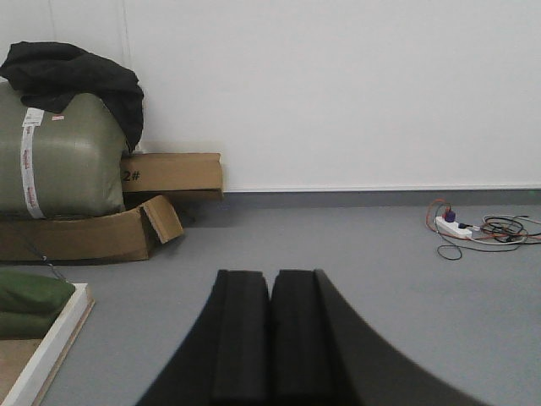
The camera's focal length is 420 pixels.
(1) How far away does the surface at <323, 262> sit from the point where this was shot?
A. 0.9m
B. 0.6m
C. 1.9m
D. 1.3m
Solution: C
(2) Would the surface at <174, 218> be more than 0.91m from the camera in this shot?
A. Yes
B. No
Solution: A
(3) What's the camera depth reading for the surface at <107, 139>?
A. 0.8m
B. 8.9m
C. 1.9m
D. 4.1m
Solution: C
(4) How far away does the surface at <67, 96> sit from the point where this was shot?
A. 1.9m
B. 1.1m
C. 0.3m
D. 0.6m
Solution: A
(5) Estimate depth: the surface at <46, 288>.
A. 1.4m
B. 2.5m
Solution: A
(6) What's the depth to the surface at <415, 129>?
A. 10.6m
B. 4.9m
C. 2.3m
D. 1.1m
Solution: C
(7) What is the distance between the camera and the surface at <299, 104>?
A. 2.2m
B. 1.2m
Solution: A
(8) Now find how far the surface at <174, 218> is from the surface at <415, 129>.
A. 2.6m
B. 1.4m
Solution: B
